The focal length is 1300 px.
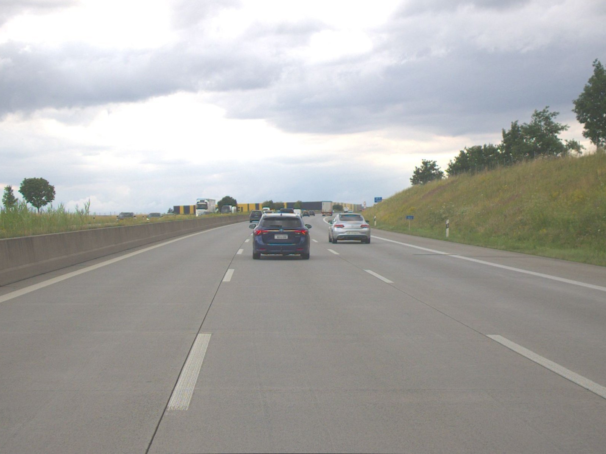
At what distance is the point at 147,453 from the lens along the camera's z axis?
26.7ft

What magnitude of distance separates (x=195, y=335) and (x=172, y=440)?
280 inches

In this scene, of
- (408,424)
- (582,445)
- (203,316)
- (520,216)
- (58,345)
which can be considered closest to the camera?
(582,445)

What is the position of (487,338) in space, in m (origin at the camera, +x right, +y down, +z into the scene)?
(2.19, 1.31, 15.42)

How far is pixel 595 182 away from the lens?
71115mm

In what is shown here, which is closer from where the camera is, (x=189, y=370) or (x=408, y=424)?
(x=408, y=424)

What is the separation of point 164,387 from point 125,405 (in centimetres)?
102

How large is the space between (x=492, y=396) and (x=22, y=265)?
59.5 ft

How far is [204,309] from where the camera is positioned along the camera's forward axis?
63.9 ft

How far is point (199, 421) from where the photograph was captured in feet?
30.4

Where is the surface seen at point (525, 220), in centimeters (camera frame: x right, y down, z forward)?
(1199, -35, 6996)

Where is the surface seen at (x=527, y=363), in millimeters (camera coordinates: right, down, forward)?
(2211, 1341, 12838)

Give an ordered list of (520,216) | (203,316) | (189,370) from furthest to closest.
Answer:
(520,216) > (203,316) > (189,370)

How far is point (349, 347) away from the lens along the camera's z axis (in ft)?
46.8

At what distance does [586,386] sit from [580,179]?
69.0 m

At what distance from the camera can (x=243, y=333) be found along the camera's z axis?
1581 centimetres

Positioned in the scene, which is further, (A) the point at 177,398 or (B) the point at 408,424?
(A) the point at 177,398

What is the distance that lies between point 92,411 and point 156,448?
1653 mm

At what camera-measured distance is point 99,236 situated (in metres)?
39.8

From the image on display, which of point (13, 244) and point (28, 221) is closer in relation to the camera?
point (13, 244)

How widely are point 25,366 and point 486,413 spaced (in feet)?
16.1

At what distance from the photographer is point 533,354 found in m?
13.7

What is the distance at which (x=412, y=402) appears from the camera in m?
10.2
